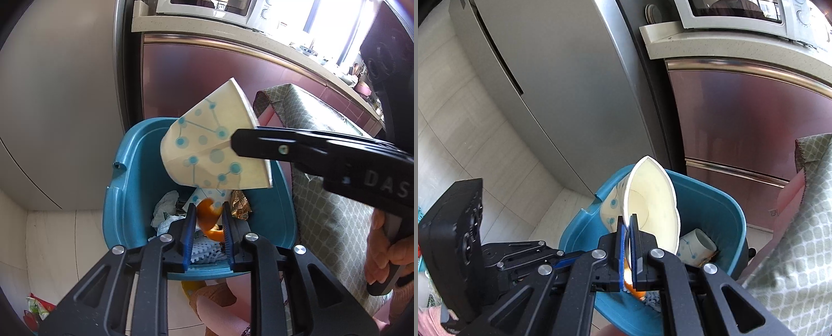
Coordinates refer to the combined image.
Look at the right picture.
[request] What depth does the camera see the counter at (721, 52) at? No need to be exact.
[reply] 24 cm
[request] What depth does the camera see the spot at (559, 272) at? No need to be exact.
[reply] 7 cm
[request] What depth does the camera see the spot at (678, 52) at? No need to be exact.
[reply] 29 cm
